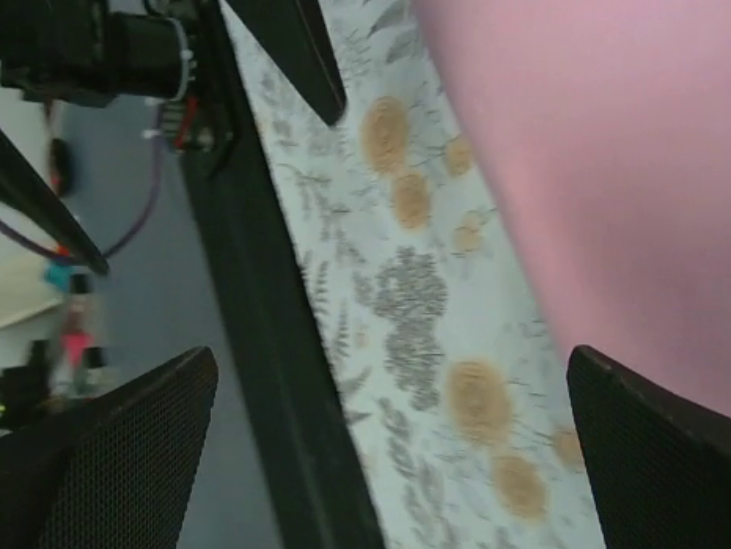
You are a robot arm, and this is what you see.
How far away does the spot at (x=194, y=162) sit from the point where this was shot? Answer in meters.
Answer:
0.538 m
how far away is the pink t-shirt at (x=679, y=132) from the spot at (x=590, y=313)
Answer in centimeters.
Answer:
7.4 cm
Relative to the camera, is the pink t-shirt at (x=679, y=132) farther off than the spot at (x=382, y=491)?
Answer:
Nope
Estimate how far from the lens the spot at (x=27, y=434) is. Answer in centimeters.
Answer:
9.3 cm
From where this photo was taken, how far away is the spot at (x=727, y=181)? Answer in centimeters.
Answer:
19.2 cm
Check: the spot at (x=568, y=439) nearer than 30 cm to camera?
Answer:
Yep
